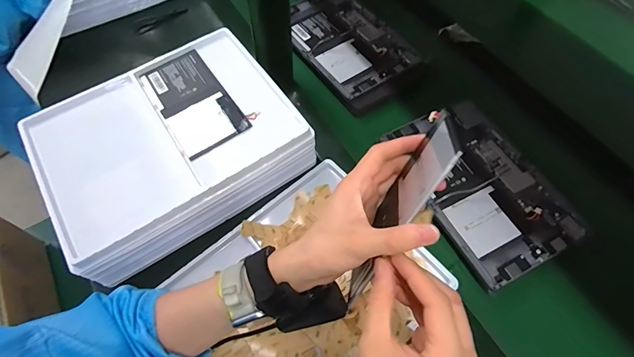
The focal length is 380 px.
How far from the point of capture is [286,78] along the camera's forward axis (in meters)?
0.587

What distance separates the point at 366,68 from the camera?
0.638 m

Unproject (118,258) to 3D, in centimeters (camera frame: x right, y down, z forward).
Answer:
(-23.4, 9.4, 44.2)

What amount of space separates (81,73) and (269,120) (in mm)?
462

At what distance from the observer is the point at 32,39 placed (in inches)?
25.66

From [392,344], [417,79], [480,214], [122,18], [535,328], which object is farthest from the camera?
[535,328]

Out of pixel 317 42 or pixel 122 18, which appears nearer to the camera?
pixel 317 42

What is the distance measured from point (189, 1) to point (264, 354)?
0.667 metres

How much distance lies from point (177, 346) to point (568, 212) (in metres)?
0.499

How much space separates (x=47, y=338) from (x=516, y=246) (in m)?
0.511

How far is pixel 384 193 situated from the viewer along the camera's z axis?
1.220 ft

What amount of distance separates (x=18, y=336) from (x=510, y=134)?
27.37 inches

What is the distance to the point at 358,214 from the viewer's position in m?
0.312

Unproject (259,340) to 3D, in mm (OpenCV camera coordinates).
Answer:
(-67, 187, 436)

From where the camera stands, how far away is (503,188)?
52.3cm

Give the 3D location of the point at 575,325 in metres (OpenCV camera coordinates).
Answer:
(0.541, 0.307, 0.805)

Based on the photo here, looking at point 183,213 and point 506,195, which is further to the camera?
point 506,195

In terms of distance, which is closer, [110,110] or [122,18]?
[110,110]

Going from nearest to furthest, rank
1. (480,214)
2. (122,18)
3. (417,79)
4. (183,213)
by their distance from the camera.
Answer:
1. (183,213)
2. (480,214)
3. (417,79)
4. (122,18)

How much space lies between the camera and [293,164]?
520 millimetres

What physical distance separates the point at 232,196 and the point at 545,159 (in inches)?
20.38

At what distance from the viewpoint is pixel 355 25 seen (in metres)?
0.684

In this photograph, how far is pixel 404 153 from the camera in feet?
1.141
